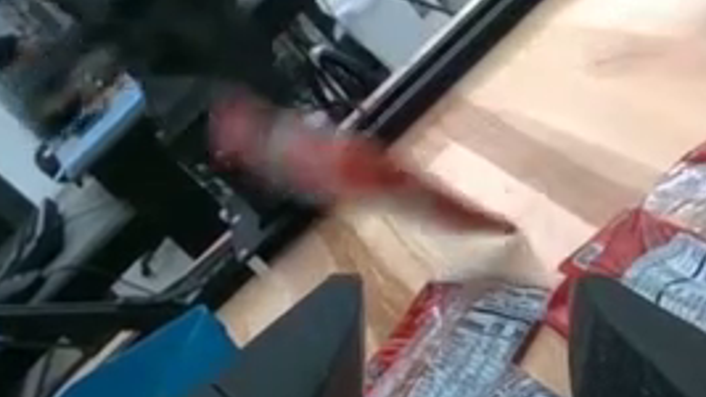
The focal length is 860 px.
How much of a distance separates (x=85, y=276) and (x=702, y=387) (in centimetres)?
124.8

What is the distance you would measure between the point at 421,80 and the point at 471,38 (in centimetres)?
6.6

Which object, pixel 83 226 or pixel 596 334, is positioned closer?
pixel 596 334

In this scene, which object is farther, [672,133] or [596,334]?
[672,133]

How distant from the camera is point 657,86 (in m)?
0.54

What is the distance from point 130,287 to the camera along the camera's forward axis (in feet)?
4.14

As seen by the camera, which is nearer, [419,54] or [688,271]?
[688,271]

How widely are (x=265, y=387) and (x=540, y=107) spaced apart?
0.60 meters

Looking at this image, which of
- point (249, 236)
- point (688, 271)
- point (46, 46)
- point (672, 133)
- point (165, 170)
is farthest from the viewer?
point (165, 170)

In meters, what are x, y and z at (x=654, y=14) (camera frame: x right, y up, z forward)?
(0.227, 0.138, 0.629)

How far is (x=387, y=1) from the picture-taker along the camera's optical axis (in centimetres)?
328.3

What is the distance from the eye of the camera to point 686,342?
0.08m

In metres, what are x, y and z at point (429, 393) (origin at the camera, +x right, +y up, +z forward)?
(0.036, -0.091, 0.404)

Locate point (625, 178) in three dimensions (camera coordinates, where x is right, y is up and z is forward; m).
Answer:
(0.158, 0.012, 0.490)

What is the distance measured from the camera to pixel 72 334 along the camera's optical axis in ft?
2.85

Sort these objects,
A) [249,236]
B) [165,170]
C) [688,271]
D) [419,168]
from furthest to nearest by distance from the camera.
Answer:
[165,170]
[249,236]
[419,168]
[688,271]

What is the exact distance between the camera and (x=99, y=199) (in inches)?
59.44

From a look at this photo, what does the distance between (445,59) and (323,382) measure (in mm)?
797

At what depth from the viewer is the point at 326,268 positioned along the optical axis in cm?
71.5

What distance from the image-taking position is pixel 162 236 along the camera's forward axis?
129.9 cm

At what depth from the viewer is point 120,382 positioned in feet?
2.11

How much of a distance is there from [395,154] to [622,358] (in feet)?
2.39

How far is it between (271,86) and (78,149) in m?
0.95
